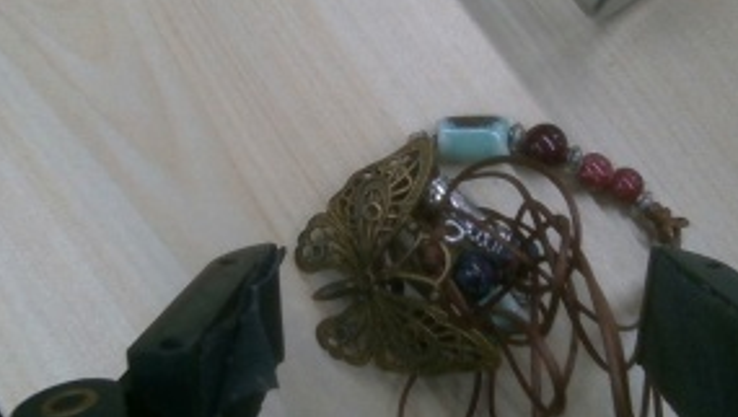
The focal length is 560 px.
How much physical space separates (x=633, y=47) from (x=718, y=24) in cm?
2.0

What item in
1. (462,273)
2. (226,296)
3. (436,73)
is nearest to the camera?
(226,296)

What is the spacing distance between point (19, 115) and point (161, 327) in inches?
3.67

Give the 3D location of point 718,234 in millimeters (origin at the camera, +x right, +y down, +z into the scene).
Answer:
(76, 6, 117)

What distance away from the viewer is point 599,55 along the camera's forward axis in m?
0.124

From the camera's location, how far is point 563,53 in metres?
0.125

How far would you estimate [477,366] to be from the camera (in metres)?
0.105

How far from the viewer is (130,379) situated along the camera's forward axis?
66 mm

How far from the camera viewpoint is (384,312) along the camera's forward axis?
0.365 ft

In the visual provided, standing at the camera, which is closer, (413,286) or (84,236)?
(413,286)

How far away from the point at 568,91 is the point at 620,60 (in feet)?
0.045

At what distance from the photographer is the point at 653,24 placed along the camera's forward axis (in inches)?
4.87

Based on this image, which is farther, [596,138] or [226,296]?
[596,138]

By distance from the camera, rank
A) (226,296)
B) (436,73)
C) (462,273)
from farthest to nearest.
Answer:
(436,73) → (462,273) → (226,296)

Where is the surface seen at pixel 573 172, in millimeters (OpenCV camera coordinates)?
(44, -8, 120)

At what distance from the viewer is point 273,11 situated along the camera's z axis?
0.133 meters

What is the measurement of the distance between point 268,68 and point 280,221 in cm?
3.5

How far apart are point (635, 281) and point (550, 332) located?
0.022m

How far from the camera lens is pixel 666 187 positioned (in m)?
0.119

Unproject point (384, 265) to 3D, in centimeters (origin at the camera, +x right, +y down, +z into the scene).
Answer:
(0.3, 1.1, 11.2)

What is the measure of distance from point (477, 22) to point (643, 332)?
0.248ft

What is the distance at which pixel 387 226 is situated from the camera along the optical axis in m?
0.111
